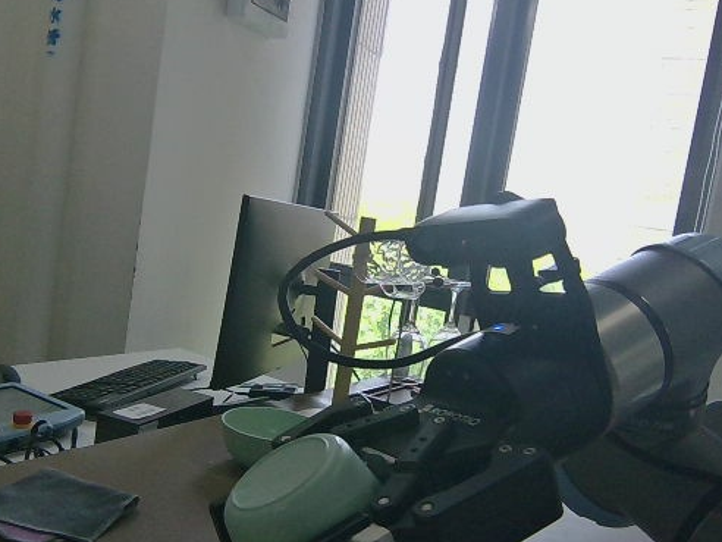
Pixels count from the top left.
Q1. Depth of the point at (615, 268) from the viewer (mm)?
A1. 394

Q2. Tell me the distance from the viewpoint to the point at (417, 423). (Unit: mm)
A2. 312

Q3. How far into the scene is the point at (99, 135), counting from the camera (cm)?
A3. 253.4

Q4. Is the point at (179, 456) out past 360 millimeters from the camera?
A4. yes

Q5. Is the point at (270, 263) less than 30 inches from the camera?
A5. no

